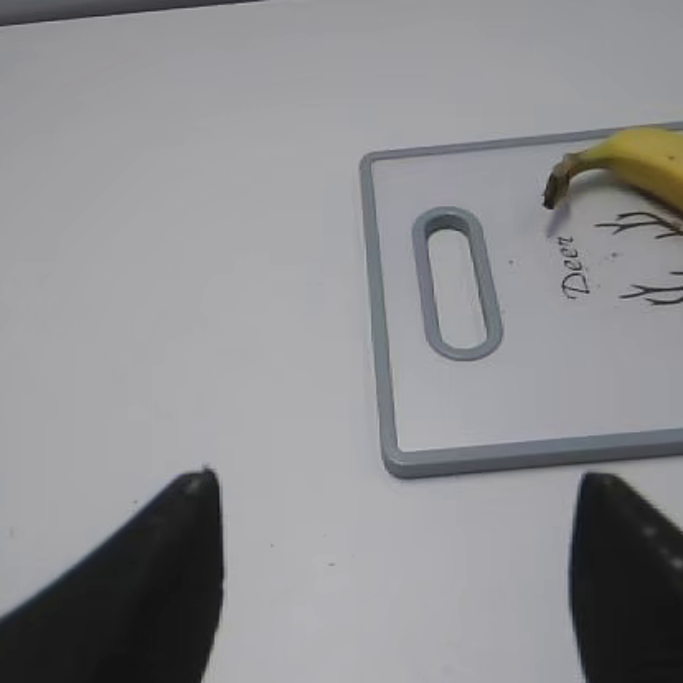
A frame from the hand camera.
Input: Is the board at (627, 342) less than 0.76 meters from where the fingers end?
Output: Yes.
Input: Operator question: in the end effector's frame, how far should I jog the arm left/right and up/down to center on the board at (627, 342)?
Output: Right: 0.120 meters / down: 0.082 meters.
